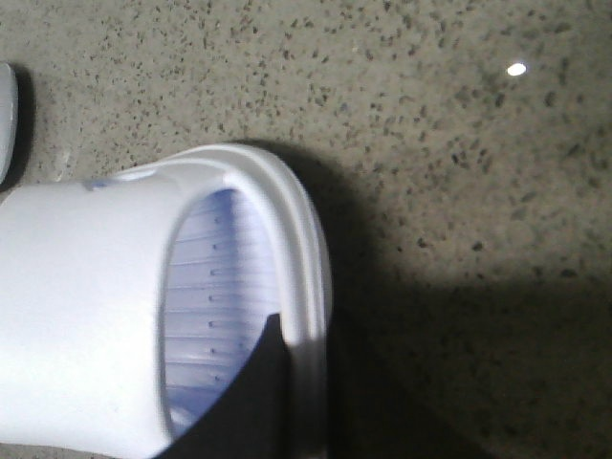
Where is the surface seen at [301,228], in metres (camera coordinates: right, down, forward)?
(-0.002, 0.002, 0.111)

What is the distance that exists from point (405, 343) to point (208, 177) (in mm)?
69

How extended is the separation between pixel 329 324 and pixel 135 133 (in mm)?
146

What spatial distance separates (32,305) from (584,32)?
0.15 metres

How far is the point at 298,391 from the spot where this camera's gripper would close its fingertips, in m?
0.04

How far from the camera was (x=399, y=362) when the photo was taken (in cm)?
12.1

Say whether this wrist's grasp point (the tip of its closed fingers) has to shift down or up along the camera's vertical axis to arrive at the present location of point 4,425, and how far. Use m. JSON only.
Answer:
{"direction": "down", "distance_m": 0.029}

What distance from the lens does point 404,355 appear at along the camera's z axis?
4.74 inches

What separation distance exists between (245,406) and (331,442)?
0.02 m

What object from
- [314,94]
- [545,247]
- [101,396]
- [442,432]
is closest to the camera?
[442,432]

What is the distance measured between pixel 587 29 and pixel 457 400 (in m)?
0.09

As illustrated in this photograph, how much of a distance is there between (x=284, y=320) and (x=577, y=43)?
85mm

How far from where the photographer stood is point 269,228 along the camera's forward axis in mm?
110

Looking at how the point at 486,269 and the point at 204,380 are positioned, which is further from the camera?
the point at 204,380

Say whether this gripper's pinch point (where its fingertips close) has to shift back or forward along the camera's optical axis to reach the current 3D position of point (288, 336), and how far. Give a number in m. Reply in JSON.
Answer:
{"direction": "back", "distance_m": 0.020}

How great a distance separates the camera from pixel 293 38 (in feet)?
0.49

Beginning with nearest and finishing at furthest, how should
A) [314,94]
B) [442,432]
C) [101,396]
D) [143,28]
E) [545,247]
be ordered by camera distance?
[442,432]
[545,247]
[101,396]
[314,94]
[143,28]

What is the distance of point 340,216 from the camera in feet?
0.44

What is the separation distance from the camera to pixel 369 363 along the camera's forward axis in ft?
0.28

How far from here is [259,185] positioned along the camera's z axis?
0.392 ft

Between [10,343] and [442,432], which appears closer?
[442,432]

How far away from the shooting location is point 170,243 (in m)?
0.12

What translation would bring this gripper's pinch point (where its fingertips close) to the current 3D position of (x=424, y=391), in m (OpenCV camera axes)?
(0.028, 0.011, -0.001)

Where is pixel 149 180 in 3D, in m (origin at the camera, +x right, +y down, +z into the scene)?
(-0.048, -0.012, 0.141)

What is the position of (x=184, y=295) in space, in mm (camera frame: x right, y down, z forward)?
(-41, 25, 153)

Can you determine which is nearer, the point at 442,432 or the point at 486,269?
the point at 442,432

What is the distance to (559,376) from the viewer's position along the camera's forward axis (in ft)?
0.32
